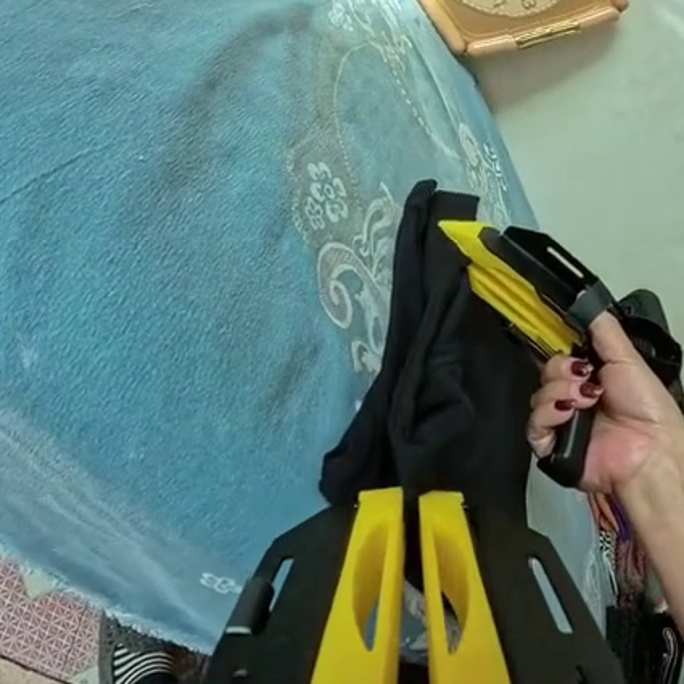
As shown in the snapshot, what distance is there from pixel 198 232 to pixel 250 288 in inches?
1.56

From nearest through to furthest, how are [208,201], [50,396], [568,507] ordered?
[50,396] → [208,201] → [568,507]

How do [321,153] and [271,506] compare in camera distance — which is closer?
[271,506]

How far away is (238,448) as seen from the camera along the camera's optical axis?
0.21 metres

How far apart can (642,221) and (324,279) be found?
4.104 feet

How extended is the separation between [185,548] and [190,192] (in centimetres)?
18.0

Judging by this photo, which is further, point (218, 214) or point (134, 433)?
point (218, 214)

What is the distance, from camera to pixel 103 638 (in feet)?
2.00

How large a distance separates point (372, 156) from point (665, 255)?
3.897 ft

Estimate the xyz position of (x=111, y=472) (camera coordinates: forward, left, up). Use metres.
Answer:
(0.184, 0.104, -0.050)

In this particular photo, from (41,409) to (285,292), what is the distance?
144 mm

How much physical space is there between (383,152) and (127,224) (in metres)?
0.33

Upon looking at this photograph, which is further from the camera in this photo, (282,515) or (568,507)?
(568,507)

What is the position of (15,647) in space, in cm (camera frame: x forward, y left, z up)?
(52.3, 57.0, -42.6)

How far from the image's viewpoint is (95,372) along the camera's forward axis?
173 millimetres

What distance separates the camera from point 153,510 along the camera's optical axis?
0.20 m

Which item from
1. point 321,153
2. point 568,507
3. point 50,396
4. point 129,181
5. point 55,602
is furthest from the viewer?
point 568,507

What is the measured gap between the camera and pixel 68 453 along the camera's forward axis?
0.18 metres

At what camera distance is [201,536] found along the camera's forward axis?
21.0cm

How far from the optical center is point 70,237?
170 millimetres

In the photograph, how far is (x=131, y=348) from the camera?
182mm

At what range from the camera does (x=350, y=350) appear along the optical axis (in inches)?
12.08

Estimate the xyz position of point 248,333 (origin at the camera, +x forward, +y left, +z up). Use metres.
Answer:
(0.232, 0.047, 0.005)
